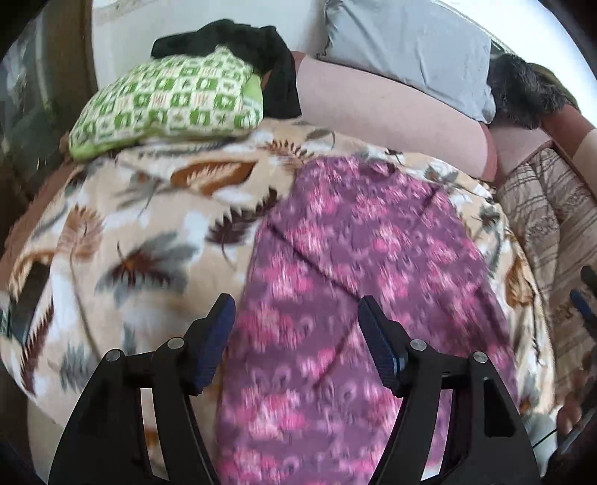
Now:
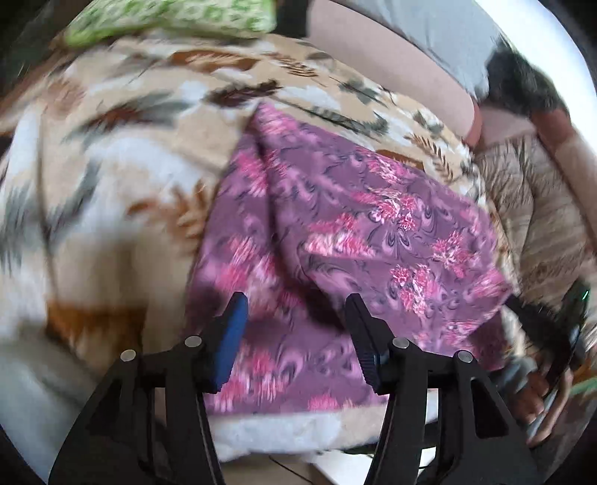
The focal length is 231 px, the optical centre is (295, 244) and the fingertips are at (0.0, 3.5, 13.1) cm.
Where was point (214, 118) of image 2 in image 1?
[219, 262]
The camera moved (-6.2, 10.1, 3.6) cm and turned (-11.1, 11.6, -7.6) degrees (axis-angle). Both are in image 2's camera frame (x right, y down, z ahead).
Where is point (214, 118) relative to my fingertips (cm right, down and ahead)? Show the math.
Match in image 1: (219, 262)
Lens distortion: too large to triangulate
Depth by eye: about 23.0 cm
Right of the camera: about -9.5 cm
Down from the camera: about -14.9 cm
Offset = (right, down, depth) - fingertips = (-9.5, -14.9, 23.0) - (0.0, 3.5, 13.1) = (-9.5, -18.4, 9.9) cm
Between the fingers? no
